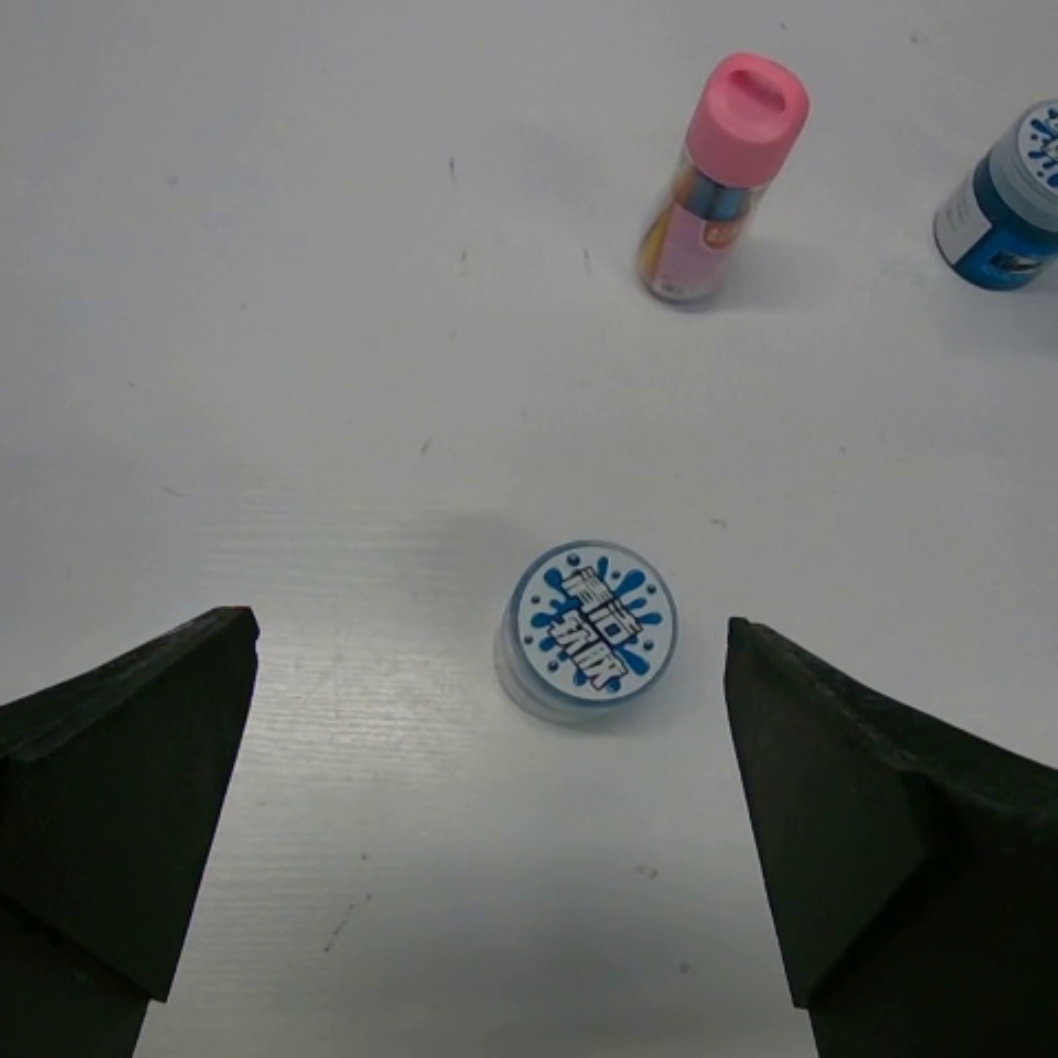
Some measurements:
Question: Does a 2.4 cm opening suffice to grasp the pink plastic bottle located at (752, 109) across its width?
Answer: No

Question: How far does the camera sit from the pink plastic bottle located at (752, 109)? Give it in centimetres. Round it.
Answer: 33

